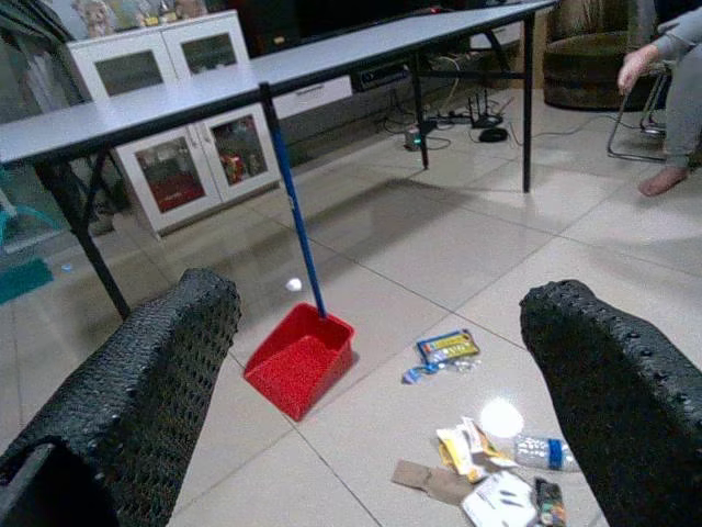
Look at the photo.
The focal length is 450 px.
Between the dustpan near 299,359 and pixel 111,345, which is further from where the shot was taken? The dustpan near 299,359.
